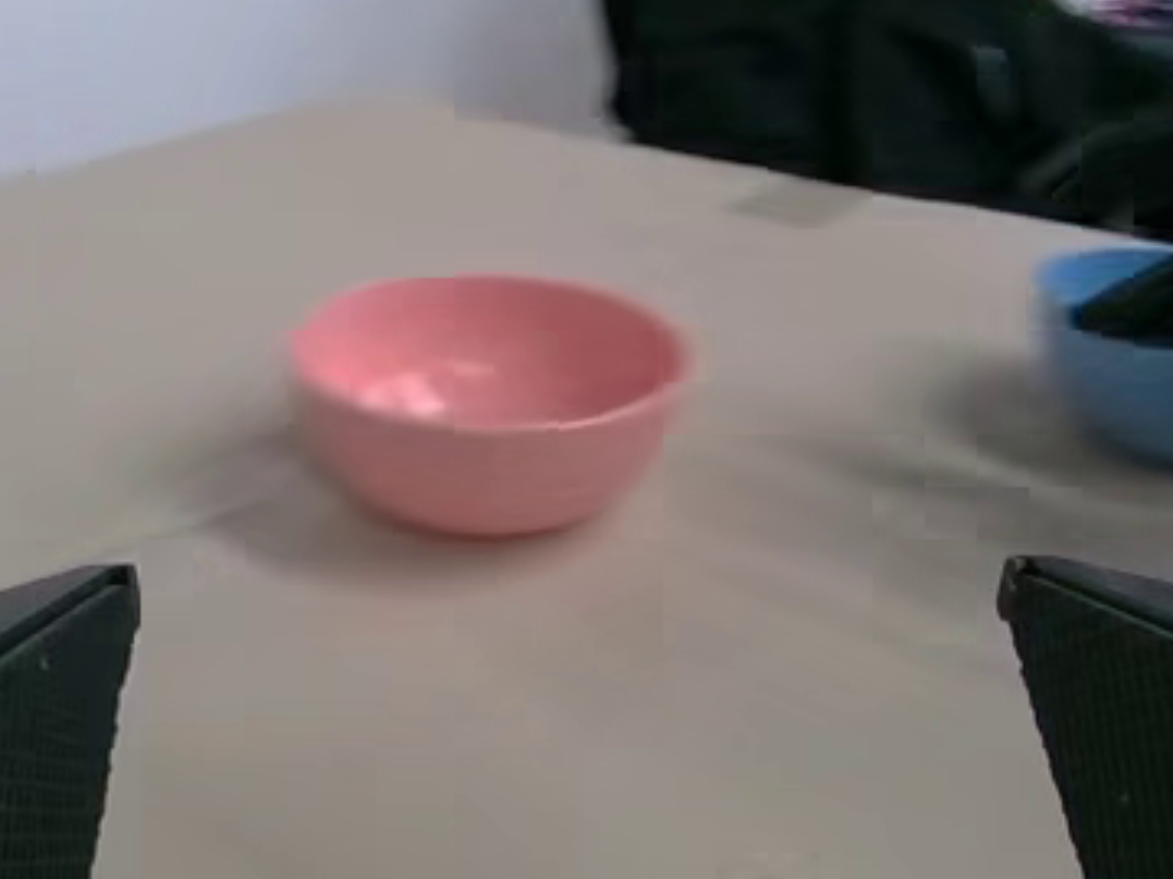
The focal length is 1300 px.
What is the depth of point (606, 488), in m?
0.40
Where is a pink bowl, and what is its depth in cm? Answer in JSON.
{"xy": [524, 397], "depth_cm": 46.1}
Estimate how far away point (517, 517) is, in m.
0.39
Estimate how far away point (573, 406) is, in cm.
44.6
